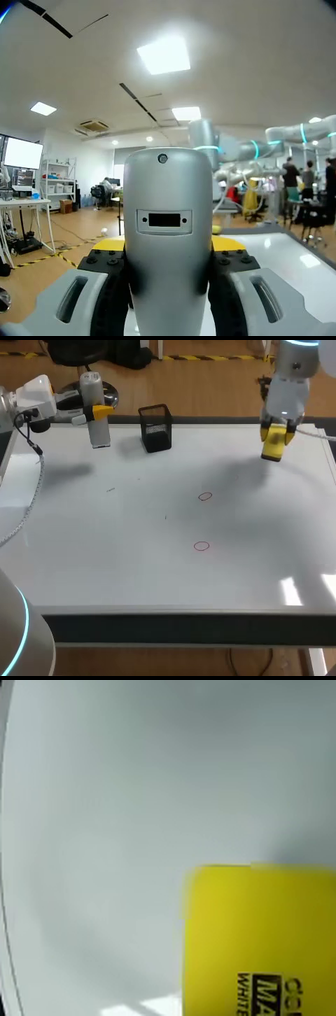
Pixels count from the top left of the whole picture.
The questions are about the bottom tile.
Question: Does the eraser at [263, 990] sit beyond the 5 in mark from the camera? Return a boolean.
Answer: false

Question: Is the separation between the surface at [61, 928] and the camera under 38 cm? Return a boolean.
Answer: true

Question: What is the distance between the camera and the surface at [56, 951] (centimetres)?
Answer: 21.3

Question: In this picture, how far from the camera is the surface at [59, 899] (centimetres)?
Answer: 22.2

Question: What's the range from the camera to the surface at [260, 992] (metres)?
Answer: 0.083

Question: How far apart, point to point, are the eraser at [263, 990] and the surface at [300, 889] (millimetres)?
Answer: 29

